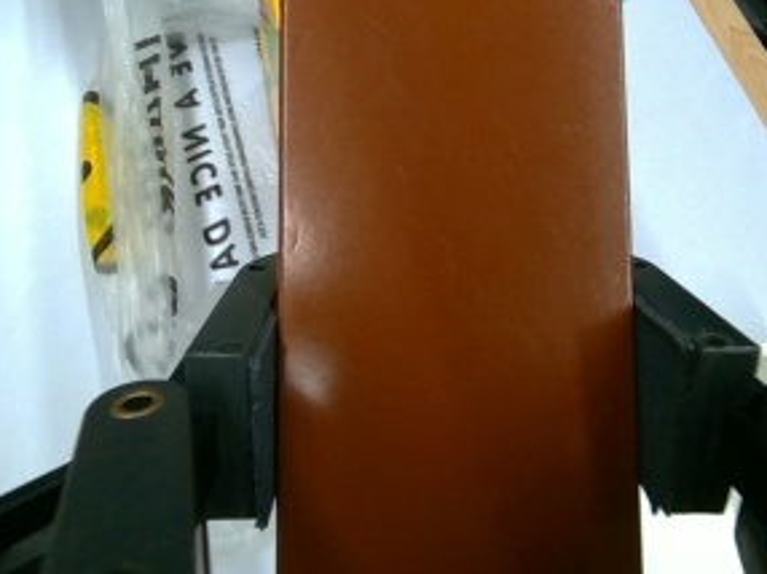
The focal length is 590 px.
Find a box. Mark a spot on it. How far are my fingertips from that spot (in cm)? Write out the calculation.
Where the fingertips would meet: pixel (436, 286), depth ≈ 11.2 cm
Box: pixel (454, 132), depth ≈ 7.9 cm
Forward = object depth - fingertip depth = 7.9 - 11.2 = -3.3 cm
Right of the fingertips ≈ 0.0 cm
Down from the fingertips ≈ -2.3 cm
Distance = sqrt(forward^2 + right^2 + down^2) = sqrt((-3.3)^2 + 0.0^2 + (-2.3)^2) = 4.0 cm
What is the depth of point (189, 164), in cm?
31.7
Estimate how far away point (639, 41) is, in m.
0.409
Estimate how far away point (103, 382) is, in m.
0.267
